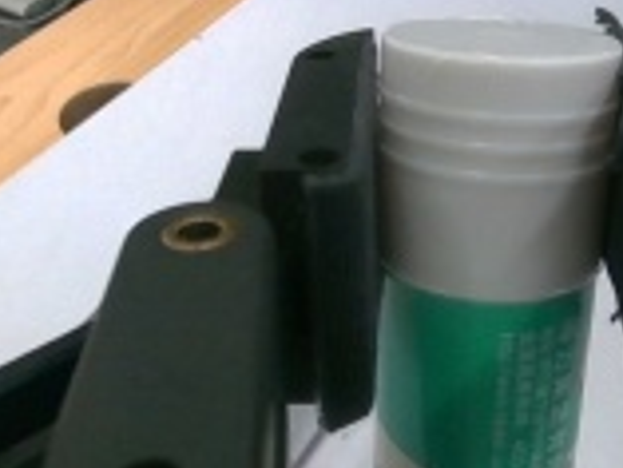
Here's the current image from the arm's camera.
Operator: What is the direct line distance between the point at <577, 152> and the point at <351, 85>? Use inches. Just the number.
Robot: 1.1
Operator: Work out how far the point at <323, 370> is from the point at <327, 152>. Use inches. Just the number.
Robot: 0.9
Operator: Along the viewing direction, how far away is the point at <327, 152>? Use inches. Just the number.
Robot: 3.4
